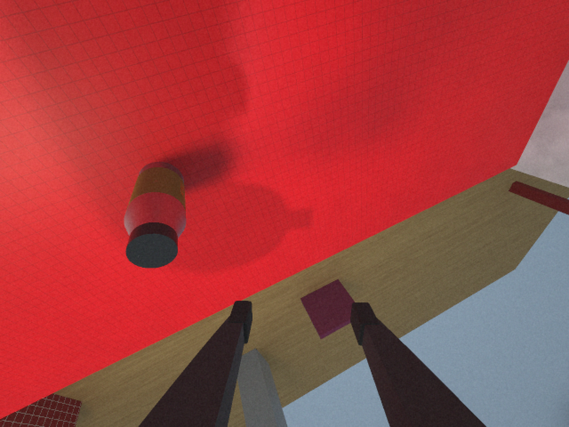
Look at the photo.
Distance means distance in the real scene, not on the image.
> Distance, the spot at pixel (311, 104) to the spot at pixel (397, 250)?
229.1 cm
> How far from the camera would you say the bottle at (156, 215) is?
15.5 cm
> I need to know: is the spot at pixel (311, 35) over 10 cm from the camera? Write 1 for yes and 0 for no.
1
> How far does the spot at pixel (142, 334) lie from the point of view of this shot?
34.3 cm
